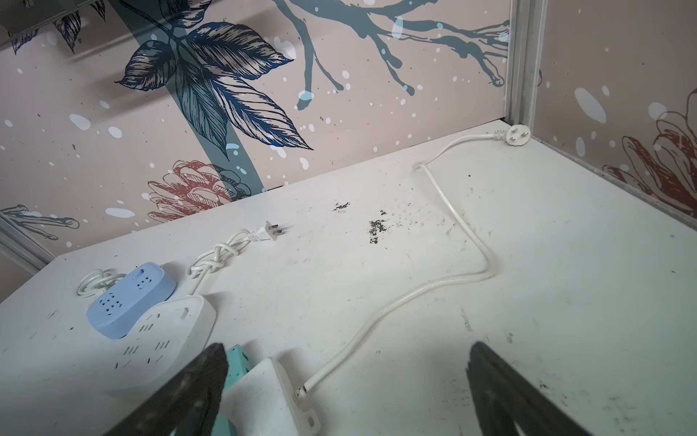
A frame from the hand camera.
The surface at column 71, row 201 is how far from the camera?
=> 58.3cm
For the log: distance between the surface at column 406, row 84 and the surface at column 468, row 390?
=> 47.4cm
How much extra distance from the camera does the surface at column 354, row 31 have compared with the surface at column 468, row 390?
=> 25.6cm
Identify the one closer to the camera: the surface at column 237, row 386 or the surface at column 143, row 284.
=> The surface at column 237, row 386
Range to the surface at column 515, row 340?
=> 19.8cm
